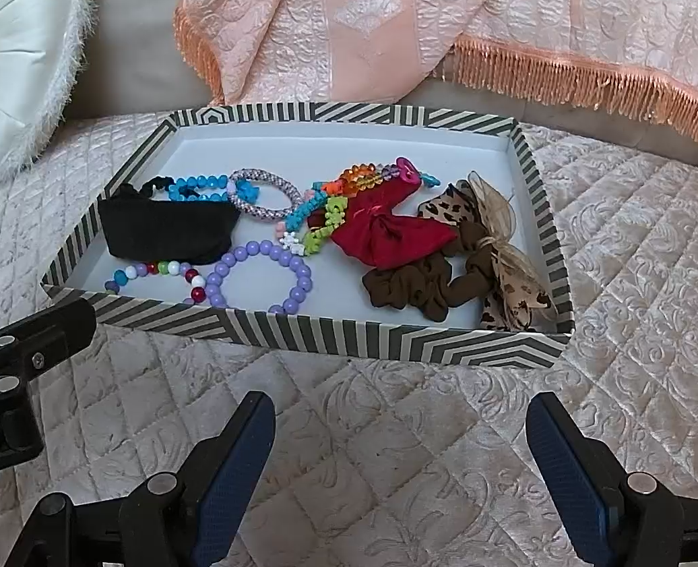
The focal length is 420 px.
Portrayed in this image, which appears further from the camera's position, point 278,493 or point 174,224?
point 174,224

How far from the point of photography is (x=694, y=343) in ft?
0.685

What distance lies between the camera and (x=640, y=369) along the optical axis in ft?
0.666

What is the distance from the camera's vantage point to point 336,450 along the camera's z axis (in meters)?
0.191

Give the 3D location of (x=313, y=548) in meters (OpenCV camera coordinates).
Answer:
(-0.019, 0.117, 0.158)

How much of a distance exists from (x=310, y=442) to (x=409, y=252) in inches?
4.43

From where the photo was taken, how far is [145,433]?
0.651ft

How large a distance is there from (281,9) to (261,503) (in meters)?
0.450

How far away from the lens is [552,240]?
0.231 meters

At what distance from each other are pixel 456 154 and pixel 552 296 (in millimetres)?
177

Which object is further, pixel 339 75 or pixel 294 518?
pixel 339 75

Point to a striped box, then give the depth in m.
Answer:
(323, 335), 0.208 m

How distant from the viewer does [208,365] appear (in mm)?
227

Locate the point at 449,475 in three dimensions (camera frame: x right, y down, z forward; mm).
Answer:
(46, 91, 178)

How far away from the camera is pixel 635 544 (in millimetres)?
47

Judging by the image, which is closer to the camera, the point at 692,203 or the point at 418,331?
the point at 418,331

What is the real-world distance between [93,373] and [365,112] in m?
0.298

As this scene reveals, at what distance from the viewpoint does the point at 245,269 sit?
0.271 m
